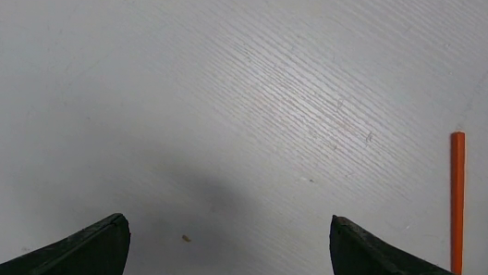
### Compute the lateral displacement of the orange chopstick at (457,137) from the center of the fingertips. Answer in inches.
Right by 6.3 in

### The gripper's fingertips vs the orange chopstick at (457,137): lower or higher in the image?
Lower

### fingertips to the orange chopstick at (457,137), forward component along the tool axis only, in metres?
Roughly 0.108 m

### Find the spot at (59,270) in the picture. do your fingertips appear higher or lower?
Higher

